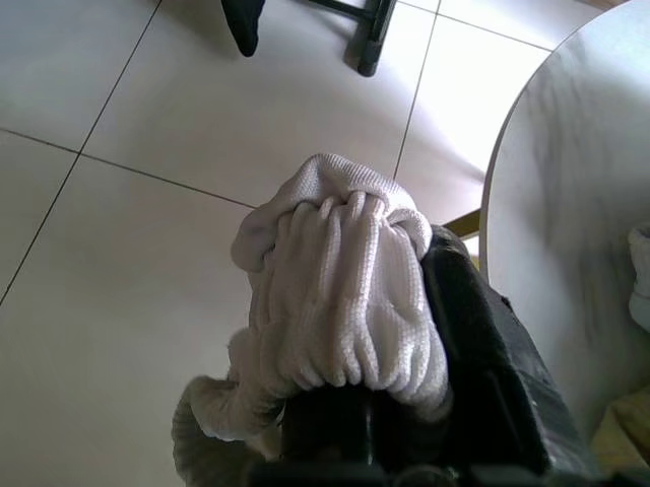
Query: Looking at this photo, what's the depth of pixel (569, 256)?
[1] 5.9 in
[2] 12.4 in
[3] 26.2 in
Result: 2
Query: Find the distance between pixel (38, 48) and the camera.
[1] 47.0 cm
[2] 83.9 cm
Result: 2
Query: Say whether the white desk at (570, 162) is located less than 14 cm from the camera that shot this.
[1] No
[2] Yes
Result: 1
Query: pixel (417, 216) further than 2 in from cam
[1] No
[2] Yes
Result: 2
